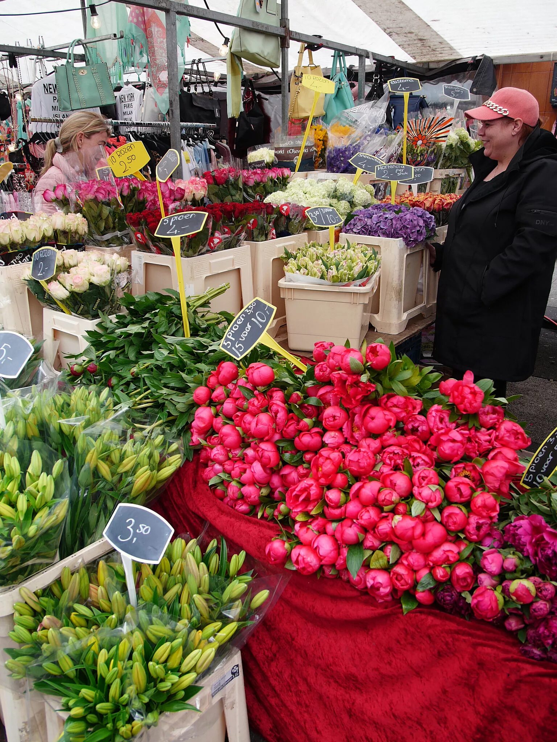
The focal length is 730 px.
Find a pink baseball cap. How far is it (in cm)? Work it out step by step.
Position in the image: (508, 107)
Edge pixels: (464, 111), (538, 105)
Span in the image = sqrt((538 - 464)^2 + (111 - 105)^2) = 74 px
Real span: about 24.7 cm
Distance from the camera = focal length * real span / span in the image = 730 * 24.7 / 74 = 243.7 cm
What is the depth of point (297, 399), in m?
1.63
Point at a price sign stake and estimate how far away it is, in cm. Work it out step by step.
Position in the image: (175, 234)
Edge pixels: (181, 211), (184, 336)
Span in the image = sqrt((184 - 181)^2 + (336 - 211)^2) = 125 px
Real span: about 36.2 cm
Distance from the camera = focal length * real span / span in the image = 730 * 36.2 / 125 = 211.4 cm
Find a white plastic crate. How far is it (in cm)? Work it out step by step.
Position in the image: (197, 274)
Edge pixels: (131, 270), (252, 279)
Span in the image = sqrt((252 - 131)^2 + (279 - 270)^2) = 121 px
Real span: about 40.5 cm
Distance from the camera = focal length * real span / span in the image = 730 * 40.5 / 121 = 244.3 cm
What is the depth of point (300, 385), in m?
1.67
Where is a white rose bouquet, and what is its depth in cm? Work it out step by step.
Position in the image: (82, 283)
Edge pixels: (30, 290), (126, 271)
Span in the image = sqrt((126 - 30)^2 + (290 - 271)^2) = 98 px
Real span: about 29.3 cm
Distance from the camera = focal length * real span / span in the image = 730 * 29.3 / 98 = 218.3 cm
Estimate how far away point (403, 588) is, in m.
1.42
